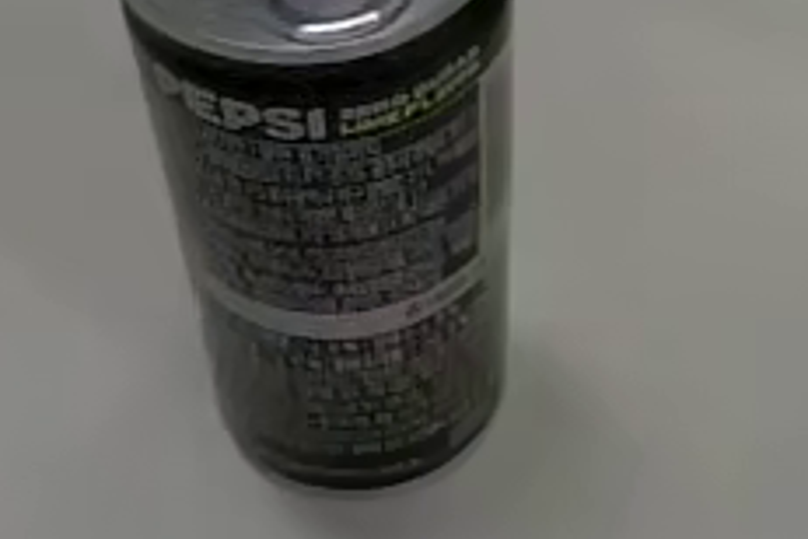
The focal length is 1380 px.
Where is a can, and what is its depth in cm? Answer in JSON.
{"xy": [320, 131], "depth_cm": 16.5}
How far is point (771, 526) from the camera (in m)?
0.220
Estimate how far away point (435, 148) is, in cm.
17.4
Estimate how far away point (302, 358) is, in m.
0.200
